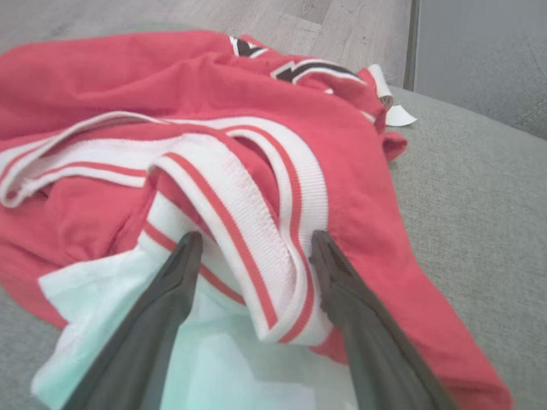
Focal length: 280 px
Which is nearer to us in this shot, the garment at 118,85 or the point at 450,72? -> The garment at 118,85 is the nearer one.
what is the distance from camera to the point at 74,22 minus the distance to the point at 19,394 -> Roughly 663 millimetres farther from the camera.
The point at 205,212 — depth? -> It's 94 millimetres away.
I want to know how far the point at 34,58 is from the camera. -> It's 127 millimetres away.
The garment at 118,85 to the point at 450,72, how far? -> The distance is about 521 millimetres.
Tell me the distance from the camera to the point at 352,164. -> Roughly 119 millimetres from the viewpoint.
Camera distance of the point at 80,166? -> The depth is 123 millimetres.
